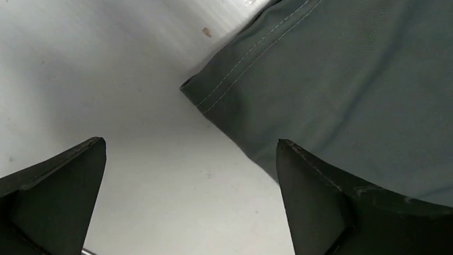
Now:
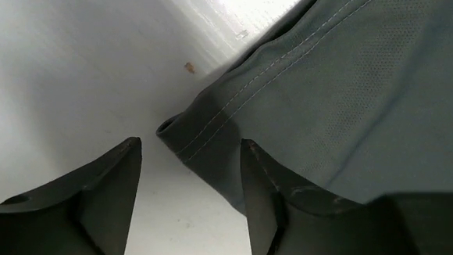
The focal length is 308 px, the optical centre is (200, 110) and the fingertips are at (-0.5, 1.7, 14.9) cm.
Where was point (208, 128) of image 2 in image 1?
[224, 83]
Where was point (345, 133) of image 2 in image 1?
[345, 87]
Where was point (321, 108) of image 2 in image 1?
[322, 65]
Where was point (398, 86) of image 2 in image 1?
[392, 43]
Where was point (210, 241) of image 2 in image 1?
[229, 190]
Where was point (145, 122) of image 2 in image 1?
[169, 80]
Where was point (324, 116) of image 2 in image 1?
[325, 72]
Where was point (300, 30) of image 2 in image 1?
out of view
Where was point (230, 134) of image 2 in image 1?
[243, 89]
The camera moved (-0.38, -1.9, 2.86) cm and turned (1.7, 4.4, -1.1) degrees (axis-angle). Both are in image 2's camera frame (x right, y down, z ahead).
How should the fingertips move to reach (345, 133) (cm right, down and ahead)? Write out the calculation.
Same point in image 1: (345, 87)
Lens distortion: small
Without the rotation = (345, 87) rotated by (-1.7, -4.4, 1.1) degrees = (317, 99)
Shift in y = 99 - 133 = -34 px
Pixels from centre = 99 - 110 = -11 px
Depth = (focal length · move down - pixels from centre · move ahead) / shift = (308 · (-1.9) - (-11) · 2.86) / (-34) = (-585.2 - (-31.46)) / (-34) = -553.74 / (-34) = 16.3 cm
Right of the camera = (x - centre x) · depth / focal length = (345 - 200) · 16.3 / 308 = 7.7 cm
Down from the camera = (y - centre y) · depth / focal length = (133 - 110) · 16.3 / 308 = 1.2 cm
Offset = (right, down, depth) - fingertips = (7.7, 1.2, 16.3) - (-0.5, 1.7, 14.9) = (8.2, -0.5, 1.4) cm
Between the fingers? no
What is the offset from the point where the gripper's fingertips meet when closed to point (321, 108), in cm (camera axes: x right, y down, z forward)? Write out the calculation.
Same point in image 1: (322, 65)
Lens distortion: small
Without the rotation = (322, 65) rotated by (-1.7, -4.4, 1.1) degrees = (296, 77)
Shift in y = 77 - 108 = -31 px
Pixels from centre = 77 - 110 = -33 px
Depth = (focal length · move down - pixels from centre · move ahead) / shift = (308 · (-1.9) - (-33) · 2.86) / (-31) = (-585.2 - (-94.38)) / (-31) = -490.82 / (-31) = 15.8 cm
Right of the camera = (x - centre x) · depth / focal length = (321 - 200) · 15.8 / 308 = 6.2 cm
Down from the camera = (y - centre y) · depth / focal length = (108 - 110) · 15.8 / 308 = -0.1 cm
Offset = (right, down, depth) - fingertips = (6.2, -0.1, 15.8) - (-0.5, 1.7, 14.9) = (6.7, -1.8, 0.9) cm
Between the fingers? no
